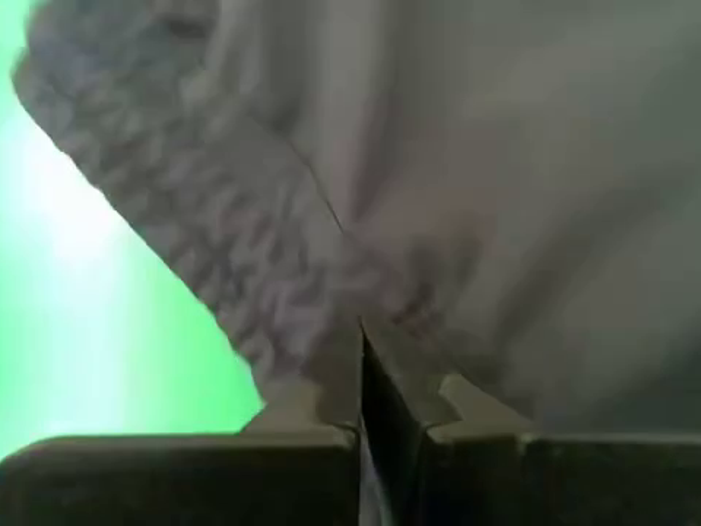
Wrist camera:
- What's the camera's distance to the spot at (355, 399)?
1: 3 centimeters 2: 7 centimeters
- 2: 7 centimeters
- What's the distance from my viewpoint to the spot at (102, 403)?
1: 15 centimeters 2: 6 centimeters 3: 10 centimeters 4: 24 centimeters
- 1: 15 centimeters
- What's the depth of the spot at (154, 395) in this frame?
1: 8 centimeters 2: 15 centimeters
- 2: 15 centimeters
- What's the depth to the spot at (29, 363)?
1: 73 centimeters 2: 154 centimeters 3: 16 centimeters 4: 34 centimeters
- 3: 16 centimeters
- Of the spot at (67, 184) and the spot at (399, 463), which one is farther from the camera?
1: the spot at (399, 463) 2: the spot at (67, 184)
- 2: the spot at (67, 184)
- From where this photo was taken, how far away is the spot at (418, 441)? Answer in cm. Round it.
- 6 centimeters.
